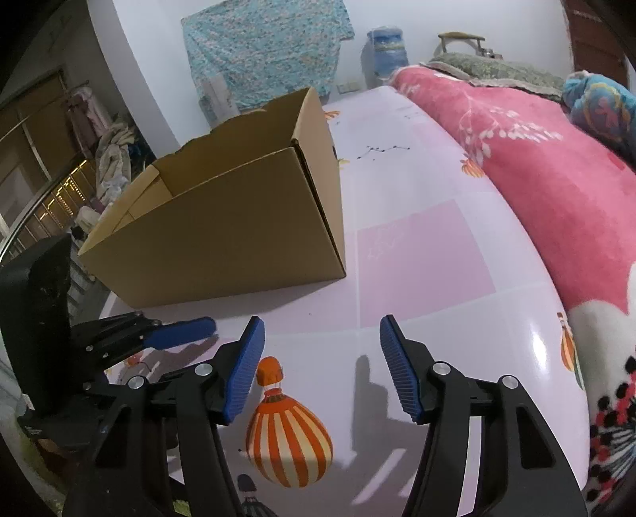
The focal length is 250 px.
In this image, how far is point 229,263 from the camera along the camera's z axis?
169 mm

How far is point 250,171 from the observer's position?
0.11m

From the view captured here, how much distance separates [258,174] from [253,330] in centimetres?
7.5

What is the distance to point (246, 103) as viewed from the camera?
1.60 m

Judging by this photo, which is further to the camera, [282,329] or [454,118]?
[454,118]

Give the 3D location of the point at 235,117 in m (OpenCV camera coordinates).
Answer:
(-0.119, -0.191, 0.268)

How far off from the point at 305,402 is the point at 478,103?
441 mm

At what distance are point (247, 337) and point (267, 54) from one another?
202.4 centimetres

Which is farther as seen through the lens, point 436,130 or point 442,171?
point 436,130

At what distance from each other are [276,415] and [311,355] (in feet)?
0.15

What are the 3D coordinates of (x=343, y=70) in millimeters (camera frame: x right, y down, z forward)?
(135, -1430, 1417)

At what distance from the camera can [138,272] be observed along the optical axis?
0.18m

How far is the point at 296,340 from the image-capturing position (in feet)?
0.53

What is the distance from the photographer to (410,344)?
8.8cm

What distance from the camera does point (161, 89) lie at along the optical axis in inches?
42.40

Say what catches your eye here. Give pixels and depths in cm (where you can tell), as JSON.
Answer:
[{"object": "pink blanket", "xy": [537, 167]}, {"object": "box", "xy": [223, 239], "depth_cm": 15.0}]

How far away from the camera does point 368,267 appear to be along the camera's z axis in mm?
183
